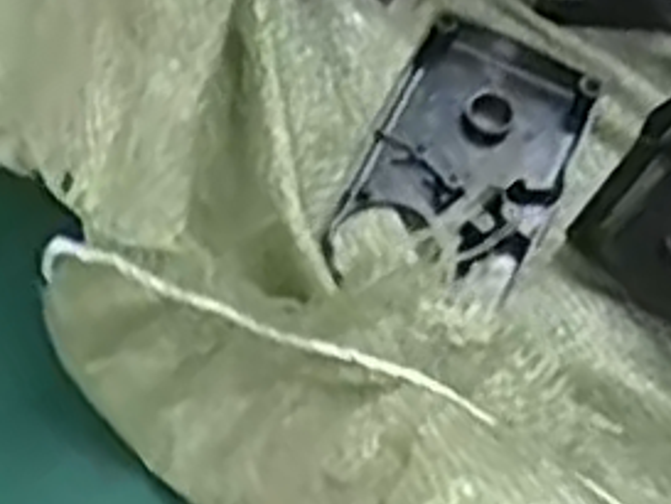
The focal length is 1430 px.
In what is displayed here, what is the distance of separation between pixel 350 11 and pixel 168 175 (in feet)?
0.485

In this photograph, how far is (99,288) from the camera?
14.42 inches

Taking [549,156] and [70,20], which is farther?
[549,156]

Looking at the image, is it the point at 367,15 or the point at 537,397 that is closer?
the point at 537,397

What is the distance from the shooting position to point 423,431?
35.6cm

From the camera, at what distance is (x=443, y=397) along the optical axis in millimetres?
371

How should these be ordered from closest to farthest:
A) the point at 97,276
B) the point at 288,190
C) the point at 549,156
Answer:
the point at 97,276 < the point at 288,190 < the point at 549,156

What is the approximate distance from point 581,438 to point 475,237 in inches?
2.83

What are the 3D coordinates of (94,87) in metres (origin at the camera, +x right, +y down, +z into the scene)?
(-0.060, -0.041, 0.356)

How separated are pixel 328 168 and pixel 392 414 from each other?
0.341 feet

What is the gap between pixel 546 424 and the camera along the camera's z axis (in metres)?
0.386

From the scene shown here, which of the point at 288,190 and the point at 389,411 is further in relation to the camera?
the point at 288,190

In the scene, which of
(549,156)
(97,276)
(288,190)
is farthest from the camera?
(549,156)

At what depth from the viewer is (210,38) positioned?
34.8 centimetres

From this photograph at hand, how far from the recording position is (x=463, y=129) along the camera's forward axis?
1.502ft

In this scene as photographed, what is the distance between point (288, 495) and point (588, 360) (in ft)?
0.351

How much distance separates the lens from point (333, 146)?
1.475ft

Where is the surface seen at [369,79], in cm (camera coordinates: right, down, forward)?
(1.1, -5.7, 47.2)

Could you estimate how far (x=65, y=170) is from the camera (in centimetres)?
35.6

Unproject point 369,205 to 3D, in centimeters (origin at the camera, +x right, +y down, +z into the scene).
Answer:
(1.1, -1.4, 44.4)

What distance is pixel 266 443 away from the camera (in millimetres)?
388

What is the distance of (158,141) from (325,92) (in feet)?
0.367

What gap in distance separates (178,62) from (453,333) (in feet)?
0.327
